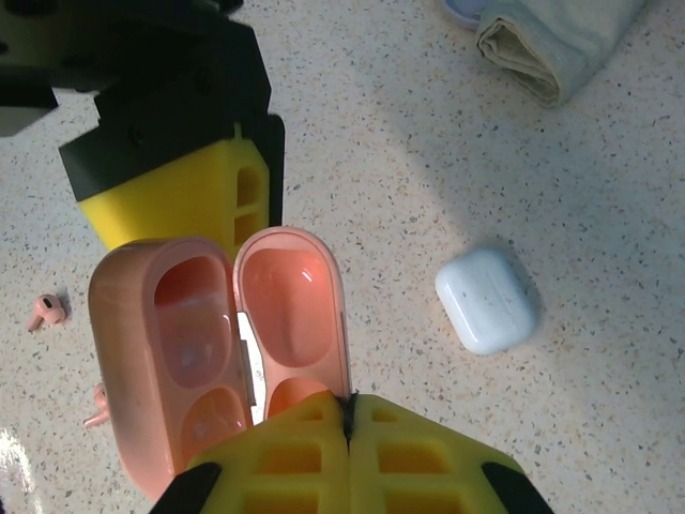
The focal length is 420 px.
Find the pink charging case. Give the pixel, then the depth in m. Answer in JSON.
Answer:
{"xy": [171, 332], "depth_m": 0.087}

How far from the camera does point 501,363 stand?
248mm

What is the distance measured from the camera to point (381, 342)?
0.862 ft

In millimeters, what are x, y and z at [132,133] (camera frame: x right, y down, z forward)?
(-56, -34, 111)

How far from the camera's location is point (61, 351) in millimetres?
300

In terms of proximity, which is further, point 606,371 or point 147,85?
point 606,371

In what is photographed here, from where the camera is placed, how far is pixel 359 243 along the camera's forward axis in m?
0.28

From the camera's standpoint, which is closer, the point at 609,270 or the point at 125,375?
the point at 125,375

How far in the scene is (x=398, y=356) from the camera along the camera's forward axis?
0.26 m

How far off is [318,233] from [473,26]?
0.18m

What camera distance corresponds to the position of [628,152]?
0.862 feet

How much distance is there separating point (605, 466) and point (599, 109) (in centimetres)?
21.8

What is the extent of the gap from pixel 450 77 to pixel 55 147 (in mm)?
322

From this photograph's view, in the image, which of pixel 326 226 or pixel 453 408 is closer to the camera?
pixel 453 408

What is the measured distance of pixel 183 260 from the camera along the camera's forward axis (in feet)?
0.28

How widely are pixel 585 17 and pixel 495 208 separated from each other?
0.13m

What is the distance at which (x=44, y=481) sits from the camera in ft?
0.92

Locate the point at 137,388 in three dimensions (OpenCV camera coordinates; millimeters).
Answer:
(-42, 26, 85)
